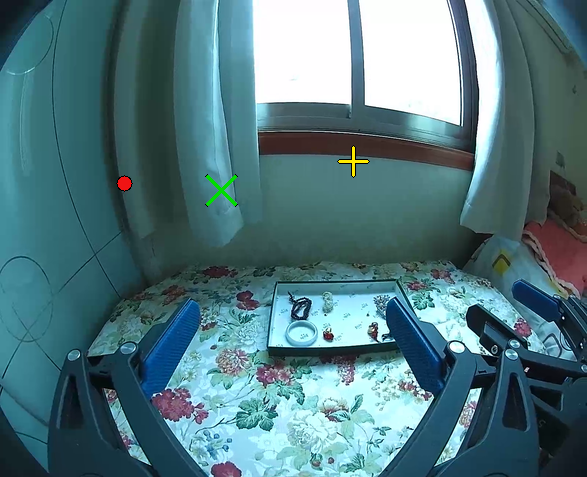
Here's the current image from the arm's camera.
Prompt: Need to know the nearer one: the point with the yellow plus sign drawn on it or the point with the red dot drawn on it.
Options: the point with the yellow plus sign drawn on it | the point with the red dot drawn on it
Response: the point with the red dot drawn on it

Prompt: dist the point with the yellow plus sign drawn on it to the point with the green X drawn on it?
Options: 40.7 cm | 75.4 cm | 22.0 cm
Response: 40.7 cm

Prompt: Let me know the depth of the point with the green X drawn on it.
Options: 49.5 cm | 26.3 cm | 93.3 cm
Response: 49.5 cm

